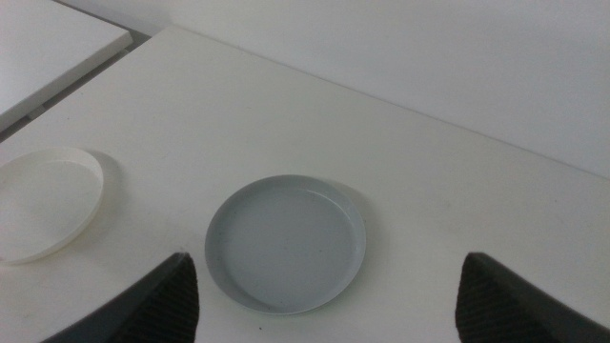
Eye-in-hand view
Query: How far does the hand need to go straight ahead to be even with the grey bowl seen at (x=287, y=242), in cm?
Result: Around 35.3 cm.
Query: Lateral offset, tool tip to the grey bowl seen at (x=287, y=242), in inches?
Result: Left 1.2 in.
